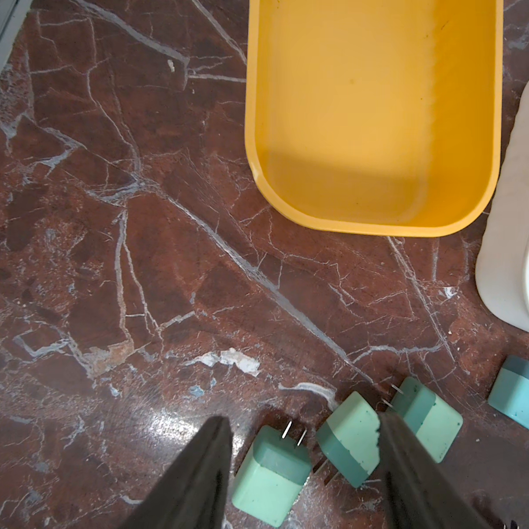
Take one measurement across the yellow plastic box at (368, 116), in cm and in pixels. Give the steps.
True size ≈ 16.2 cm
Opposite edges: (245, 114), (500, 119)
Apparent size = √((500 − 245)² + (119 − 114)²) = 255 px
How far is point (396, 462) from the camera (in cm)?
7.6
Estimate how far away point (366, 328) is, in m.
0.244
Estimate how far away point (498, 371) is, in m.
0.265
